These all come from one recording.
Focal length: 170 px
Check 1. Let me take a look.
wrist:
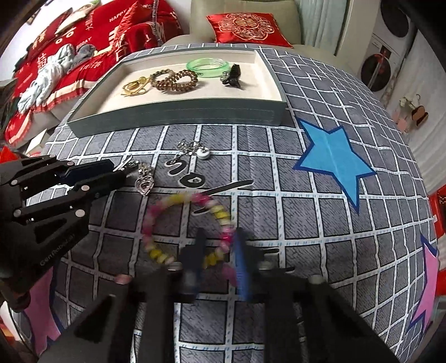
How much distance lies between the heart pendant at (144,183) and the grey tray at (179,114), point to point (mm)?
83 millimeters.

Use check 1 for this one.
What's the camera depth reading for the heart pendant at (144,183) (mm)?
146 millimeters.

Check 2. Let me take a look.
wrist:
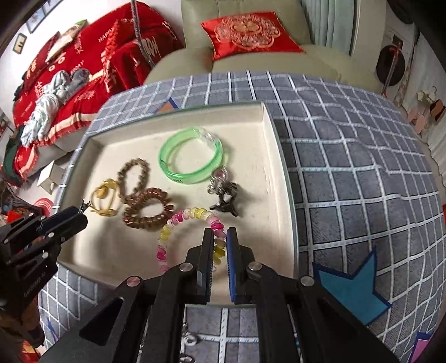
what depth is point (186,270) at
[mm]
72 millimeters.

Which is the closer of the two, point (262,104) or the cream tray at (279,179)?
The cream tray at (279,179).

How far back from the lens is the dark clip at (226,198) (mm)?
167 millimeters.

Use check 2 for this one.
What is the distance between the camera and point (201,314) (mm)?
125 millimeters.

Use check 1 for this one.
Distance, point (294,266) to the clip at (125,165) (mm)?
183 millimeters.

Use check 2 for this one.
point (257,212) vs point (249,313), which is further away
Point (257,212).

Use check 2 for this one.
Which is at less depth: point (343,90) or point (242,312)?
Point (242,312).

